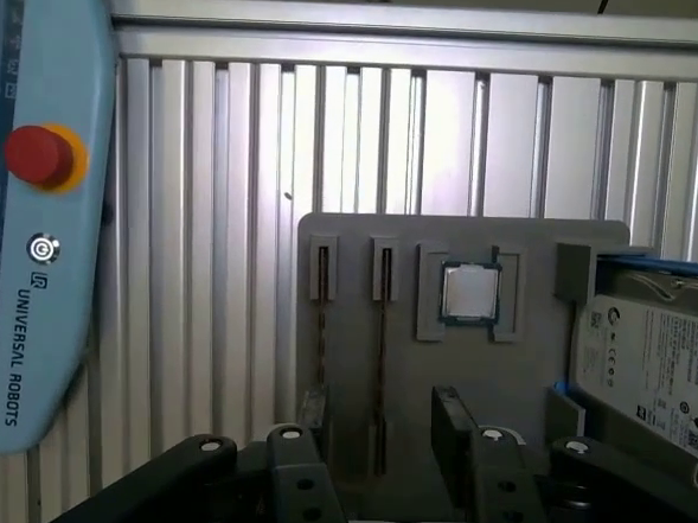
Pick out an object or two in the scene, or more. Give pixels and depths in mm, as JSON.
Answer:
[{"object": "grey parts tray", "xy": [524, 236], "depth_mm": 288}, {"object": "blue teach pendant", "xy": [27, 219], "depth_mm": 252}, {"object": "square silver processor", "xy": [469, 291], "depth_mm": 278}, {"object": "hard drive", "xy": [654, 361], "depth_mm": 218}, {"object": "ram", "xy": [383, 372], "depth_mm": 287}]

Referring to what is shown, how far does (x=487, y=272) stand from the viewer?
0.28 meters

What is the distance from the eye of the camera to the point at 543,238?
0.29 m

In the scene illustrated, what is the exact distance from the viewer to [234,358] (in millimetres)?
295

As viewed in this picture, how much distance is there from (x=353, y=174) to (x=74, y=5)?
0.17m

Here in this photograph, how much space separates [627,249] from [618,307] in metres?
0.03

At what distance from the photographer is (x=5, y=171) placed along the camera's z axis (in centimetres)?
25.2

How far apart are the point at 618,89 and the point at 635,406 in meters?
0.19

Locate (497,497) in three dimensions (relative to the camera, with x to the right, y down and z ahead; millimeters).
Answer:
(26, 42, 82)

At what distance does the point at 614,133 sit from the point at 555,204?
0.06m

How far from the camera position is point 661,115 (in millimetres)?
294

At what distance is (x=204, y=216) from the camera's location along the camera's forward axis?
289mm

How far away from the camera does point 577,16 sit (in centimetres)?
28.6

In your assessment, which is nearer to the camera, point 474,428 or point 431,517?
point 474,428

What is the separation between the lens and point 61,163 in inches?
9.32

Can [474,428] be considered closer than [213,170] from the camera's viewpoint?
Yes

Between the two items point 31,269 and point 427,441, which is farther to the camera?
point 427,441

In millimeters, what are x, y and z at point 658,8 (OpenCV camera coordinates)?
(191, -156, 290)
